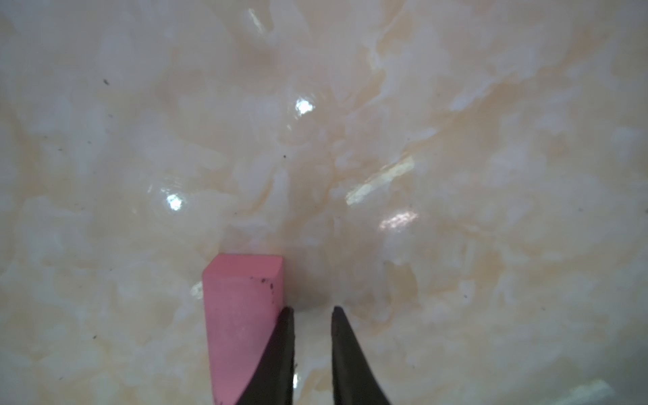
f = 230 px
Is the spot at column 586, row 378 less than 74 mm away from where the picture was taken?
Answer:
nope
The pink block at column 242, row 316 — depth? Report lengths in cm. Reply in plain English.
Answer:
Along the camera's viewing axis, the pink block at column 242, row 316 is 8.6 cm out.
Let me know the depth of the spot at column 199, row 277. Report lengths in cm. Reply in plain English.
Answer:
The spot at column 199, row 277 lies at roughly 10.5 cm from the camera.
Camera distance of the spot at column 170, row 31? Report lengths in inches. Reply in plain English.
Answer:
From the lens, the spot at column 170, row 31 is about 3.4 in away.
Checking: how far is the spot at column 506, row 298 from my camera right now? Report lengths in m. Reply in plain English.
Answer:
The z-distance from the camera to the spot at column 506, row 298 is 0.104 m.
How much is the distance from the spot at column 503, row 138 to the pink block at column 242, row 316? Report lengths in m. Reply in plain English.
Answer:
The real-world distance between the spot at column 503, row 138 and the pink block at column 242, row 316 is approximately 0.122 m.
